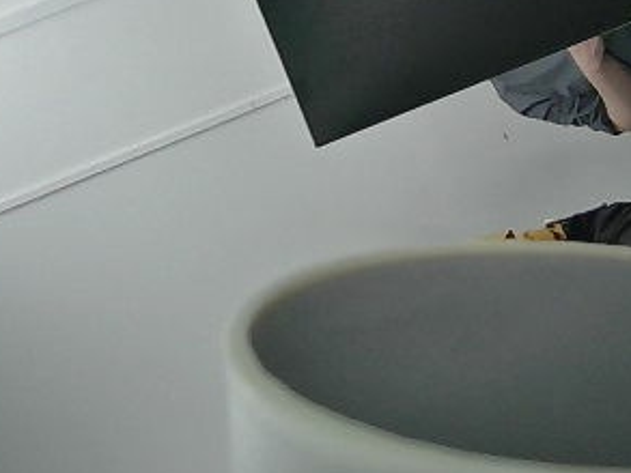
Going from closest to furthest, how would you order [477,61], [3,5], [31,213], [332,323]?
[332,323] < [477,61] < [3,5] < [31,213]

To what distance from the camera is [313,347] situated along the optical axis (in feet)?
0.469

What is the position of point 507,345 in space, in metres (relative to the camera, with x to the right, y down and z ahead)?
(0.030, 0.017, 0.155)

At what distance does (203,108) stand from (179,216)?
12.27 inches

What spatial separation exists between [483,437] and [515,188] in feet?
9.023

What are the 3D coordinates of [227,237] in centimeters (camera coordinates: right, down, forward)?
(-24.0, 0.0, 282.8)

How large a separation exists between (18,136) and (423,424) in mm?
2644

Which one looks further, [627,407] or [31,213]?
[31,213]

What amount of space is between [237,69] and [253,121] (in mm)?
147

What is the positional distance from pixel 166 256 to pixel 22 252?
0.369 metres

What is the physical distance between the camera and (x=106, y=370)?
296.0 cm

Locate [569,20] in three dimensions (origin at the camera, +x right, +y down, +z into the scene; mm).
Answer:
(189, -162, 720)

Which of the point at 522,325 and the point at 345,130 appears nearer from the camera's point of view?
the point at 522,325

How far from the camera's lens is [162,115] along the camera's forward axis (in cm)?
267.4

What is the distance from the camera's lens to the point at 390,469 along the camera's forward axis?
0.091 metres

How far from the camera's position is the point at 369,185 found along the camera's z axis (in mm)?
2805

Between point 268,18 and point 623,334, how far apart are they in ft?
1.994

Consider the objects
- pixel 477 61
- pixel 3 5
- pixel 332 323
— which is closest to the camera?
pixel 332 323

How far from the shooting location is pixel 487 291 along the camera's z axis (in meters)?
0.155

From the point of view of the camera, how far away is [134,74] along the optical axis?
2624mm

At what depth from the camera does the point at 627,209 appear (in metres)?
2.069

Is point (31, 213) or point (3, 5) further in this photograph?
point (31, 213)

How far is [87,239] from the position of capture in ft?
9.166
